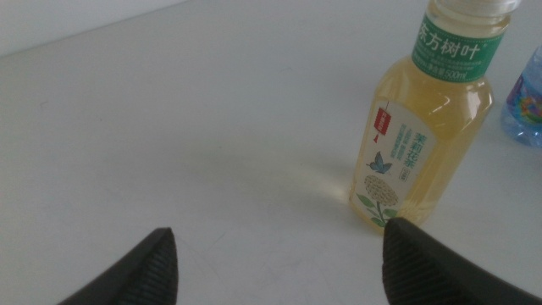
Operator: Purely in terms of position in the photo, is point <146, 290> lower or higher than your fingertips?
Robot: Lower.
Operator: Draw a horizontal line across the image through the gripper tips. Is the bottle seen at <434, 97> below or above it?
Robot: Above.
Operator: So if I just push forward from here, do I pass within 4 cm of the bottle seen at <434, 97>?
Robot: No.
